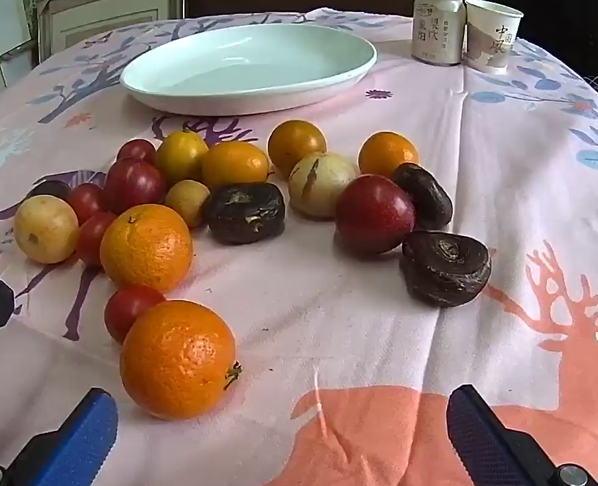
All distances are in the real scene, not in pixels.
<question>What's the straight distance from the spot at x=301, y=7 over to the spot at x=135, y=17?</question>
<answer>about 0.555 meters</answer>
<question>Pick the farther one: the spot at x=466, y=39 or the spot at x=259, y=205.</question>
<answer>the spot at x=466, y=39</answer>
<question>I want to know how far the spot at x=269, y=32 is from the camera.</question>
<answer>about 0.469 meters</answer>
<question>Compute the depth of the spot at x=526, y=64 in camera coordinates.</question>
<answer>about 0.450 meters</answer>
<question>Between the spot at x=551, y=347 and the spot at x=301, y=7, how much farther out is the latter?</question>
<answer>about 0.953 meters</answer>
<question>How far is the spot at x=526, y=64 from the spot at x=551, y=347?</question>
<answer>about 0.448 meters</answer>
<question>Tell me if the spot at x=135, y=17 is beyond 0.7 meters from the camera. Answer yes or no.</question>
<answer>yes</answer>
